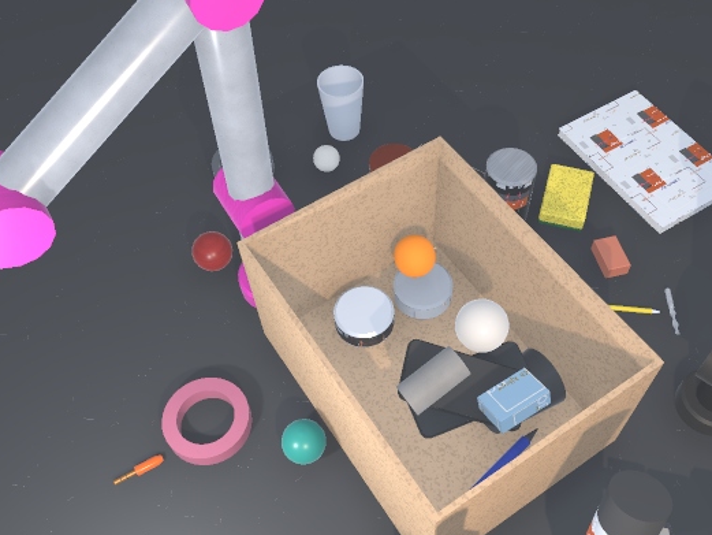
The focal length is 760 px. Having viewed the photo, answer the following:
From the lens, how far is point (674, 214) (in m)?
1.160

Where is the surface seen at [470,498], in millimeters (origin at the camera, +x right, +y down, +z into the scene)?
(111, 223, 727)

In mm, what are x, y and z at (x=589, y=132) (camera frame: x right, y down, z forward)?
(389, -225, 1264)

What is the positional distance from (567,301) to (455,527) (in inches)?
11.66

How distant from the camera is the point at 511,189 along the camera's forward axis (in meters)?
1.095

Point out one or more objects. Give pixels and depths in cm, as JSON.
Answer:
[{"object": "ball", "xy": [481, 326], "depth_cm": 91.3}, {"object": "can", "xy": [364, 316], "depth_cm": 105.7}]

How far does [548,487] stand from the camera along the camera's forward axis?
944 millimetres

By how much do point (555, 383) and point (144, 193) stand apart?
2.360 ft

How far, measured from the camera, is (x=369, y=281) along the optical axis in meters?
1.132

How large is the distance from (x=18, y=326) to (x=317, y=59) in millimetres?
694

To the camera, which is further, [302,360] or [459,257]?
[459,257]

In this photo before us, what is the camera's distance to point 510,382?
2.926ft

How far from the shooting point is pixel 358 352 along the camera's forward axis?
1.066 meters

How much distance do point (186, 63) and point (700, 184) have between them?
0.920 meters

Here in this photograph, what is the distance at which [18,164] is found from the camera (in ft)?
2.285

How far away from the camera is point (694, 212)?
117.7cm
